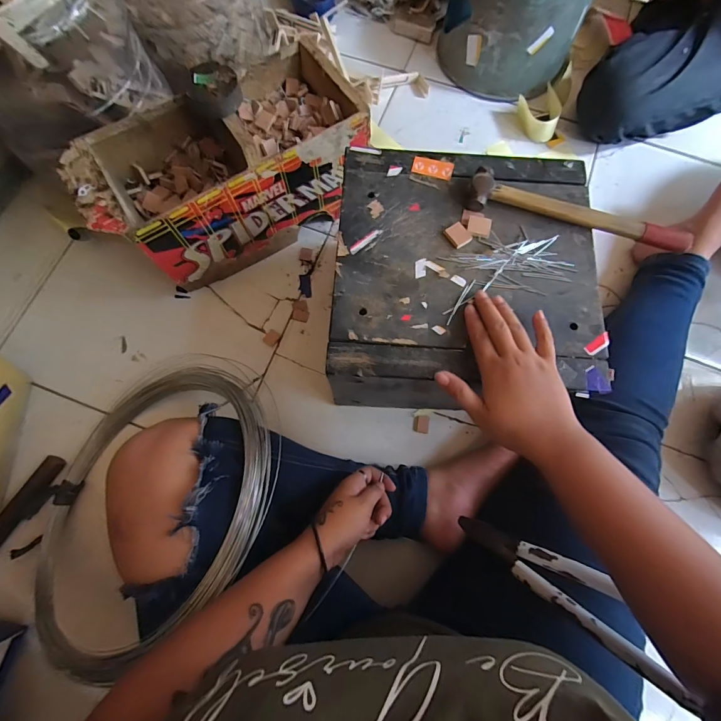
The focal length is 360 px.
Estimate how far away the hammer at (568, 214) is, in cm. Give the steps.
Edge pixels: (470, 183), (684, 251)
Physical span parallel to the image plane ≈ 24.5 cm
Span in the image = √((684 - 470)² + (251 - 183)²) = 225 px
Distance from the camera = focal length × physical span / span in the image = 360 × 24.5 / 225 = 39.2 cm
